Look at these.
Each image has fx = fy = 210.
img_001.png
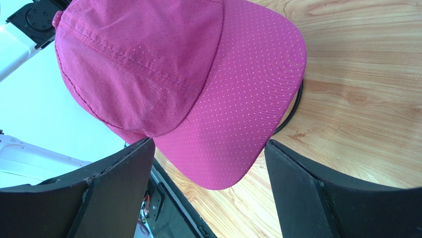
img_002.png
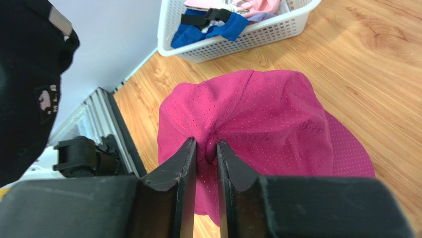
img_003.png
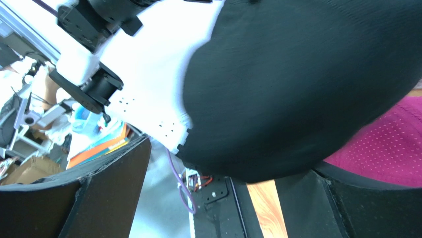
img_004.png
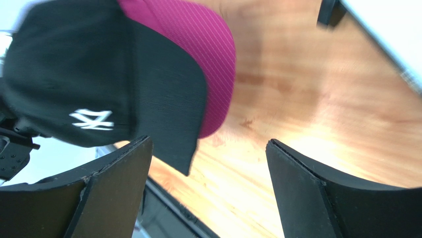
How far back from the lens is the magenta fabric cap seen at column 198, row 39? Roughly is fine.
roughly 23 cm
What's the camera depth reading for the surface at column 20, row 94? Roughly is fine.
roughly 20 cm
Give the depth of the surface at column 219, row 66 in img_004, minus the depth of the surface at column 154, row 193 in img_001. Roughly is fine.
-31 cm
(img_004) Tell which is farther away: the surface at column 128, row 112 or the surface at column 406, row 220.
the surface at column 128, row 112
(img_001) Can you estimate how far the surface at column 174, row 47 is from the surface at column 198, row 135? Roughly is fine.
roughly 7 cm
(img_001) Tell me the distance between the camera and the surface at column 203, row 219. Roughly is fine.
roughly 39 cm
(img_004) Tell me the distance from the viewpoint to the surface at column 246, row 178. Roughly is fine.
roughly 32 cm
